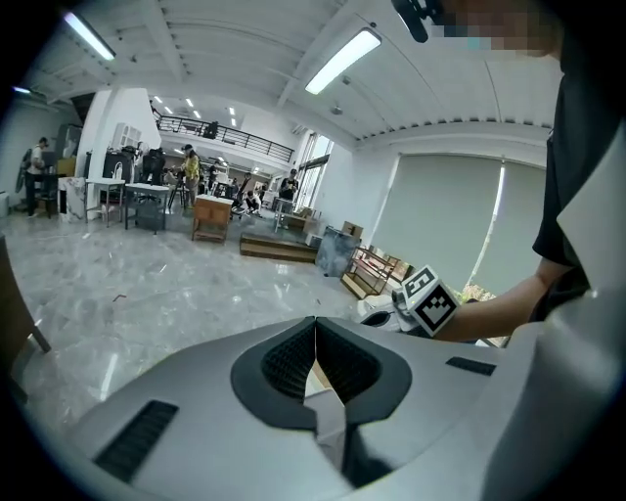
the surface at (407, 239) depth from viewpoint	2.19m
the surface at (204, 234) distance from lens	2.34m
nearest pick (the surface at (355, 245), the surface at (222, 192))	The surface at (355, 245)
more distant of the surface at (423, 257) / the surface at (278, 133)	The surface at (278, 133)
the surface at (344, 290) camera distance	2.34m
